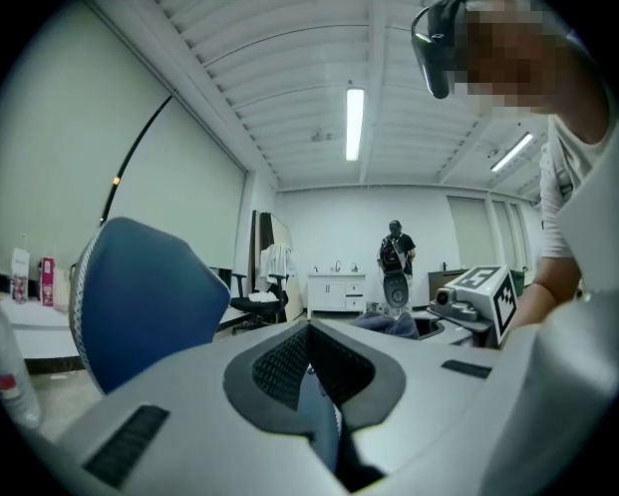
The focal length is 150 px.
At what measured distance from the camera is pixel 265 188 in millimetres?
2941

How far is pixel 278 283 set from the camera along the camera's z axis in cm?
151.3

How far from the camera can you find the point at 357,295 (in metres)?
2.430

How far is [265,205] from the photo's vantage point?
2.921 meters

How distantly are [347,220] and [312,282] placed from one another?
1.577 m

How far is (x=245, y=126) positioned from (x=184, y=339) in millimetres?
2772

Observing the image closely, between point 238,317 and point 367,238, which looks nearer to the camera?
point 238,317

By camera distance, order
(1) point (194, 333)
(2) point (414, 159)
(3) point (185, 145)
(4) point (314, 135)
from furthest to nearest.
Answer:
(2) point (414, 159) > (4) point (314, 135) > (3) point (185, 145) > (1) point (194, 333)

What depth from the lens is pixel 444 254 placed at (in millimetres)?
2652

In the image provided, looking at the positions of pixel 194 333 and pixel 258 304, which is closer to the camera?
pixel 194 333

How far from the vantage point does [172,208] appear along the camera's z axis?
122.2 cm

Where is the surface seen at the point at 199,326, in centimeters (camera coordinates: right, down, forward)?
(-32.5, 23.4, 35.5)

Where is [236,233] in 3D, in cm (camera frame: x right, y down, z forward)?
(-120.5, -24.9, 233.4)

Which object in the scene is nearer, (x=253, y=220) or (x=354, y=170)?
(x=253, y=220)

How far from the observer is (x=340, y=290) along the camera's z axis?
8.178 ft

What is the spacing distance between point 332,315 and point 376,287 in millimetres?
1063

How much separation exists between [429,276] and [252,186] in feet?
12.812

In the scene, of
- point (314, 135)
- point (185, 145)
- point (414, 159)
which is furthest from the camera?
point (414, 159)

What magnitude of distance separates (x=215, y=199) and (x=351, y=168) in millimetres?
2649

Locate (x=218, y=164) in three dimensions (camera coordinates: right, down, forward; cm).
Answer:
(-134.3, -124.8, 185.8)

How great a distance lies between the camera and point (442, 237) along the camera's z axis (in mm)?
2732

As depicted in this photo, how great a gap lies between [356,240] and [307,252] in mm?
1078

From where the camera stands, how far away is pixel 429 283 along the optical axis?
2602 mm
